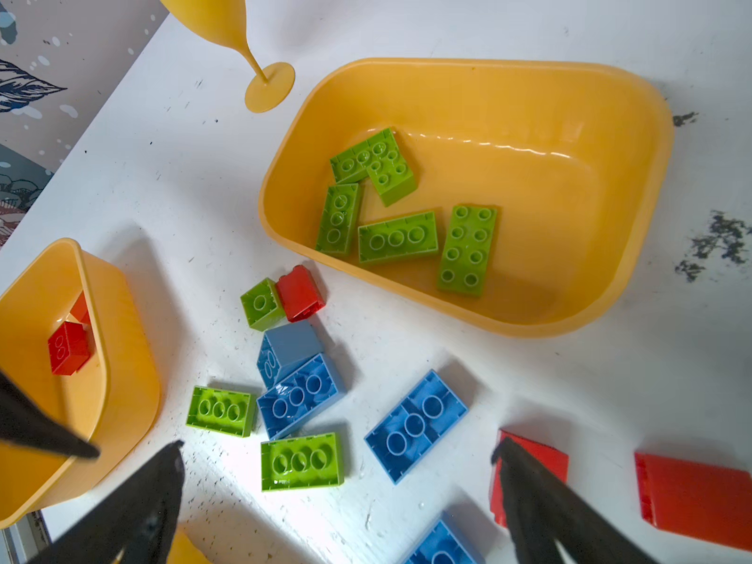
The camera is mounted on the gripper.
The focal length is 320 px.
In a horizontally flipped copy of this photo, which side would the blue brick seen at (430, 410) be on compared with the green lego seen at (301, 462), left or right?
left
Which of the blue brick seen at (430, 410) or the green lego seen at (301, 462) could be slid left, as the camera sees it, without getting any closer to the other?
the green lego
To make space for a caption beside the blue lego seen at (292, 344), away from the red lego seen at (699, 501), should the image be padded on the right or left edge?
left
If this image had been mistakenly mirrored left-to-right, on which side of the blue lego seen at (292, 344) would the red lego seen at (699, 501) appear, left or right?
left
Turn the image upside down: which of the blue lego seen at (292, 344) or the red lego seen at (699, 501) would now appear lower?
the blue lego
